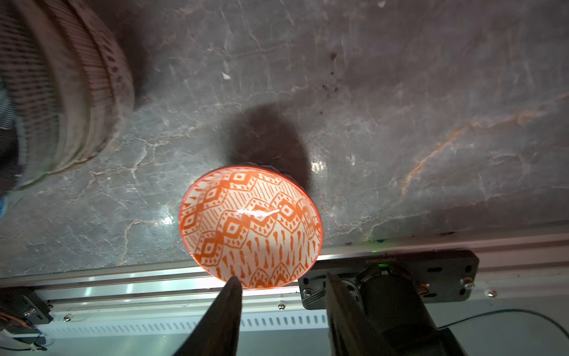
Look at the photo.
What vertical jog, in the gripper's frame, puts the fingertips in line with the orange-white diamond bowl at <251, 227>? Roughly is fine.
down: 0.06 m
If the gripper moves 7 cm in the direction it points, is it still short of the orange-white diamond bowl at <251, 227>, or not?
yes
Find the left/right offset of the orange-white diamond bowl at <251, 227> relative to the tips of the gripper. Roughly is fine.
left: 0.03 m
